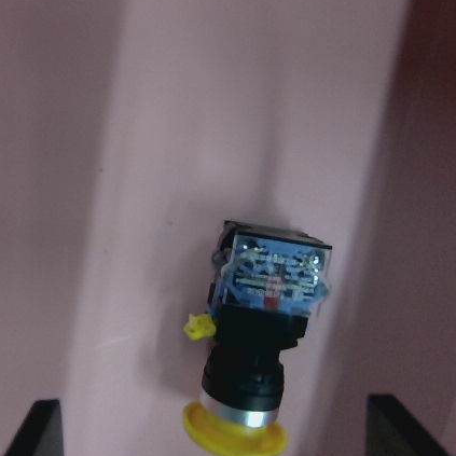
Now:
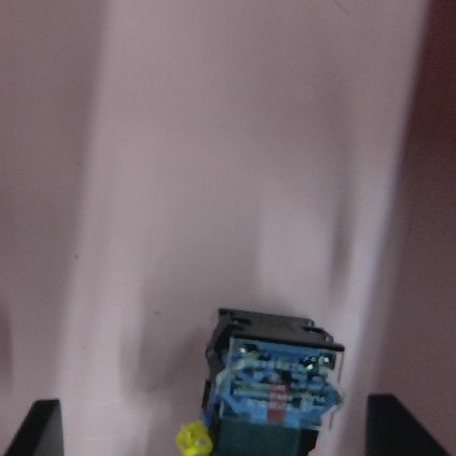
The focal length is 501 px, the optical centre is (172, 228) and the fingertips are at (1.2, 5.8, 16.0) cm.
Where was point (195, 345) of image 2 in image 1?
[203, 253]
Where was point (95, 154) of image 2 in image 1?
[120, 78]
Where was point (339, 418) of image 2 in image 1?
[325, 309]
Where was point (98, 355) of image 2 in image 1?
[118, 260]
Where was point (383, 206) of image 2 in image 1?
[372, 135]
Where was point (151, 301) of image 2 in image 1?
[165, 213]
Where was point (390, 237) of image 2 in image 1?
[378, 163]
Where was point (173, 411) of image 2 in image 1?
[181, 309]
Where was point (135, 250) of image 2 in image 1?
[153, 167]
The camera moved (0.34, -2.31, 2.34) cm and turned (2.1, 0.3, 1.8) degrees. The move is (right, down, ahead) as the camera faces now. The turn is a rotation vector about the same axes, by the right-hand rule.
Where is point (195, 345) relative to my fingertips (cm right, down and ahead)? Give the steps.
In image 1: (203, 253)
Lens distortion: small
Without the rotation = (203, 253) rotated by (-2.1, -0.3, -1.8) degrees = (202, 270)
Shift in y = 270 - 345 = -75 px
Pixels from centre = 270 - 228 = 42 px
Depth = (focal length × move down - pixels from centre × move ahead) / shift = (501 × (-2.31) - 42 × 2.34) / (-75) = (-1157.31 - 98.28) / (-75) = -1255.59 / (-75) = 16.7 cm
Right of the camera = (x - centre x) × depth / focal length = (195 - 172) × 16.7 / 501 = 0.8 cm
Down from the camera = (y - centre y) × depth / focal length = (345 - 228) × 16.7 / 501 = 3.9 cm
From the fingertips = (right, down, depth) - fingertips = (0.8, 3.9, 16.7) - (1.2, 5.8, 16.0) = (-0.4, -1.9, 0.7) cm
If I closed now, would that point be between the fingertips? maybe
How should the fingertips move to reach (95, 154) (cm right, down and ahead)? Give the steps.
In image 1: (120, 78)
Lens distortion: small
Without the rotation = (120, 78) rotated by (-2.1, -0.3, -1.8) degrees = (114, 99)
Shift in y = 99 - 154 = -55 px
Pixels from centre = 99 - 228 = -129 px
Depth = (focal length × move down - pixels from centre × move ahead) / shift = (501 × (-2.31) - (-129) × 2.34) / (-55) = (-1157.31 - (-301.86)) / (-55) = -855.45 / (-55) = 15.6 cm
Right of the camera = (x - centre x) × depth / focal length = (95 - 172) × 15.6 / 501 = -2.4 cm
Down from the camera = (y - centre y) × depth / focal length = (154 - 228) × 15.6 / 501 = -2.3 cm
From the fingertips = (right, down, depth) - fingertips = (-2.4, -2.3, 15.6) - (1.2, 5.8, 16.0) = (-3.6, -8.1, -0.4) cm
If I closed now, would that point be between the fingertips? no
